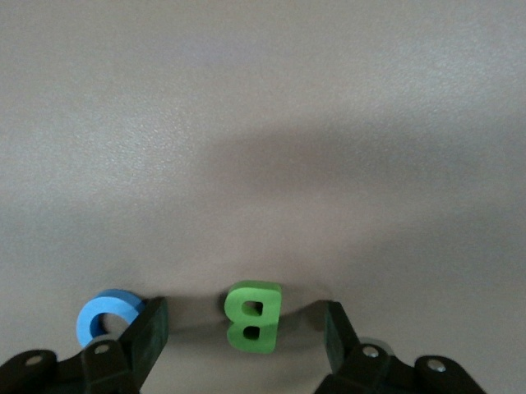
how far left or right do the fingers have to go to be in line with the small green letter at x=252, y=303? Right: 0.2 inches
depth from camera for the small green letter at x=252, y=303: 5.7 inches
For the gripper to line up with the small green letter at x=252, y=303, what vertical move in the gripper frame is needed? Up: 0.7 inches
